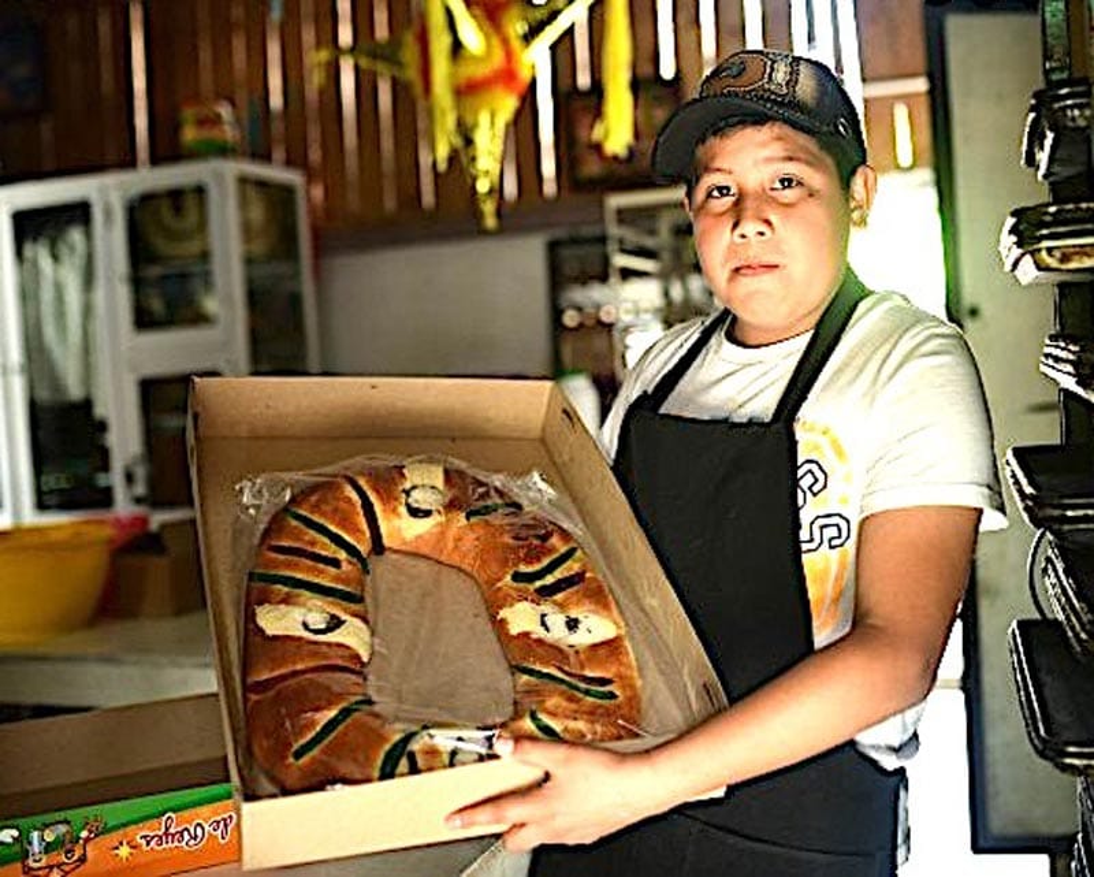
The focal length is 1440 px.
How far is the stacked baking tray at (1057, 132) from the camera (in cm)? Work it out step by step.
Opposite edges: (1056, 83), (1056, 183)
Real size ~ 8.8 cm
Size in the image = 183 - 83 = 100 px
Depth = focal length * real size / size in the image = 1440 * 8.8 / 100 = 126.7 cm
